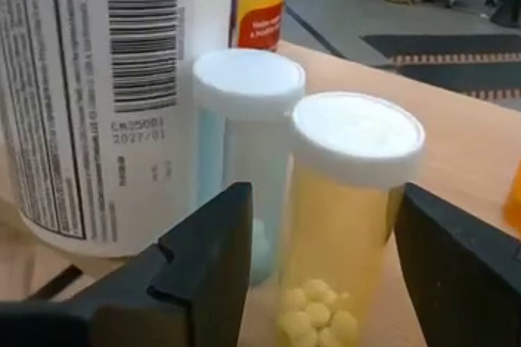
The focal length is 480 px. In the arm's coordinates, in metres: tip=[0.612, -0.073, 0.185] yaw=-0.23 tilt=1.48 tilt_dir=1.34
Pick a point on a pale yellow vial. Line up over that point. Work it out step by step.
Pale yellow vial: pixel (347, 217)
Going straight down, the gripper lands at: (309, 320)
Gap right in the image ≈ 0.002 m
Gap up in the image ≈ -0.014 m (measured parallel to the ground, though from here the point appears above the landing spot)
Image right, in the arm's axes = (cos(yaw), sin(yaw)) = (cos(-0.23), sin(-0.23)) = (0.974, -0.228)
Image up, in the arm's axes = (-sin(yaw), cos(yaw)) = (0.228, 0.974)
Move = gap right · image right + gap up · image up = 0.002 · (0.974, -0.228) + (-0.014) · (0.228, 0.974) = (-0.001, -0.014) m
Target = tip + move = (0.612, -0.073) + (-0.001, -0.014) = (0.611, -0.087) m
Distance to move = √((-0.001)² + (-0.014)²) = 0.014 m
Already lined up (within 0.02 m)? 0.014 < 0.02, so yes
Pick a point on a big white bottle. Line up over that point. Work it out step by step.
Big white bottle: pixel (102, 25)
Going straight down, the gripper lands at: (309, 320)
Gap right in the image ≈ -0.053 m
Gap up in the image ≈ 0.010 m
Image right, in the arm's axes = (cos(yaw), sin(yaw)) = (cos(-0.23), sin(-0.23)) = (0.974, -0.228)
Image up, in the arm's axes = (-sin(yaw), cos(yaw)) = (0.228, 0.974)
Move = gap right · image right + gap up · image up = -0.053 · (0.974, -0.228) + 0.010 · (0.228, 0.974) = (-0.049, 0.022) m
Target = tip + move = (0.612, -0.073) + (-0.049, 0.022) = (0.563, -0.051) m
Distance to move = √((-0.049)² + 0.022²) = 0.054 m
Already lined up (within 0.02 m)? 0.054 ≥ 0.02, so no
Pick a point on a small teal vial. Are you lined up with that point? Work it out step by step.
Small teal vial: pixel (242, 145)
Going straight down, the gripper lands at: (309, 320)
Gap right in the image ≈ -0.021 m
Gap up in the image ≈ 0.005 m
Image right, in the arm's axes = (cos(yaw), sin(yaw)) = (cos(-0.23), sin(-0.23)) = (0.974, -0.228)
Image up, in the arm's axes = (-sin(yaw), cos(yaw)) = (0.228, 0.974)
Move = gap right · image right + gap up · image up = -0.021 · (0.974, -0.228) + 0.005 · (0.228, 0.974) = (-0.019, 0.010) m
Target = tip + move = (0.612, -0.073) + (-0.019, 0.010) = (0.593, -0.063) m
Distance to move = √((-0.019)² + 0.010²) = 0.021 m
Lined up (within 0.02 m)? 0.021 ≥ 0.02, so no
